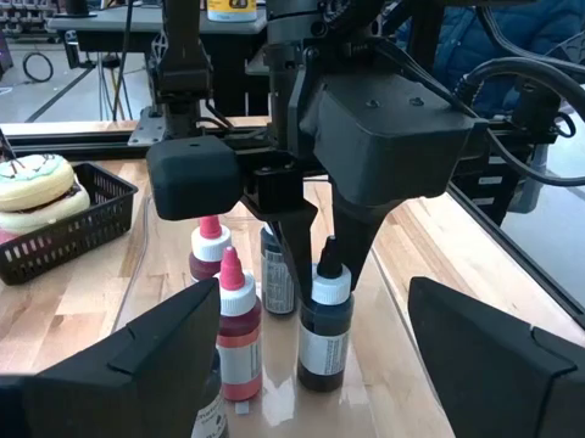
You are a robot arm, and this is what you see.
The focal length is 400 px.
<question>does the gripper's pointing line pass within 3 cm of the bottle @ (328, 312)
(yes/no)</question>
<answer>no</answer>
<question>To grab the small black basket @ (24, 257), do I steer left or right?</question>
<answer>Hmm, left.</answer>
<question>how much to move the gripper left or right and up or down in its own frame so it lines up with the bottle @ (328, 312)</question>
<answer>Move 1.8 cm to the right and 7.7 cm down.</answer>
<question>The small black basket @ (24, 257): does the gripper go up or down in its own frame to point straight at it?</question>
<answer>It's down in the gripper's frame.</answer>
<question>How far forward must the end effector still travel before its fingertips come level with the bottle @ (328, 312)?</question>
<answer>11.0 cm from the fingertips.</answer>
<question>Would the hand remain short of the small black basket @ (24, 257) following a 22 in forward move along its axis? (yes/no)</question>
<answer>no</answer>
